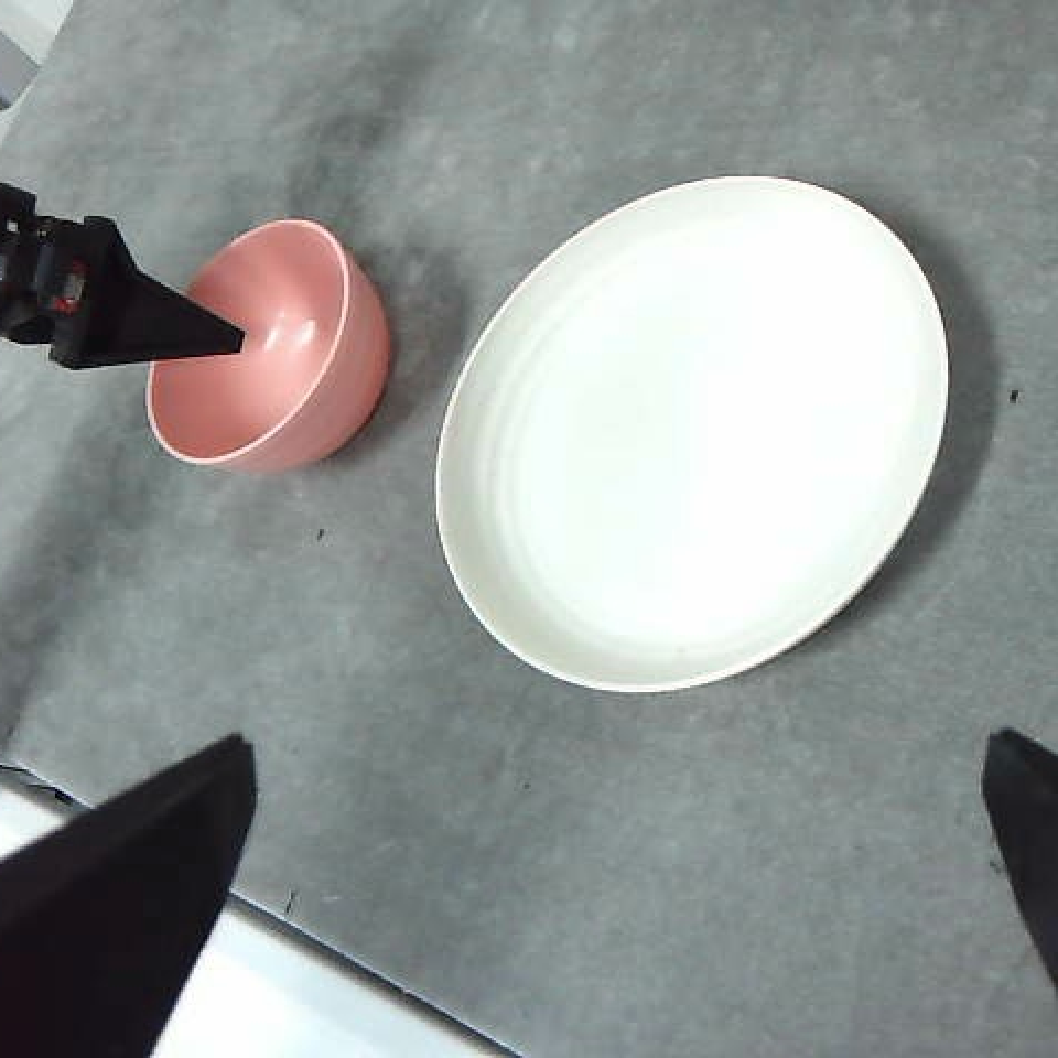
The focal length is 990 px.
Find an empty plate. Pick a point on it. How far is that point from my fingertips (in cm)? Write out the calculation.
Where the fingertips would meet: pixel (627, 764), depth ≈ 12.3 cm
Empty plate: pixel (691, 430), depth ≈ 37.3 cm
Forward = object depth − fingertip depth = 37.3 − 12.3 = 25.0 cm
Right of the fingertips ≈ 2.6 cm
Down from the fingertips ≈ -6.6 cm
Total distance = √(forward² + right² + down²) = √(25.0² + 2.6² + (-6.6)²) = 26.0 cm
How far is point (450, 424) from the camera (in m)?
0.402
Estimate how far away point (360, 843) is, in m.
0.389
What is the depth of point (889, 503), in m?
0.319
